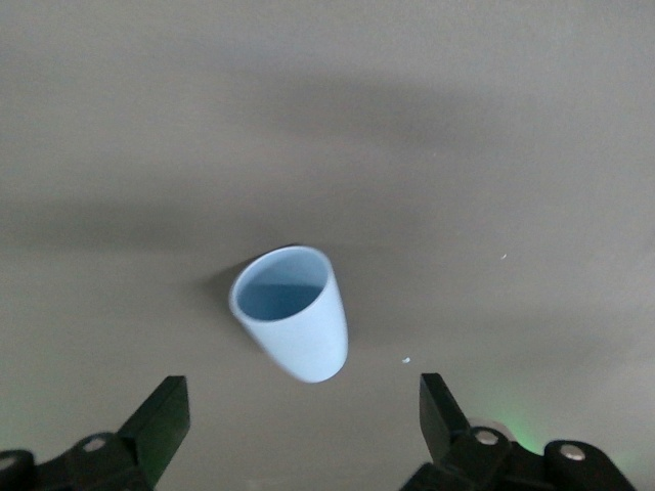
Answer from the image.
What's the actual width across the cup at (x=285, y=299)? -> 8.3 centimeters
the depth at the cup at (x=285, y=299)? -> 35.5 centimeters
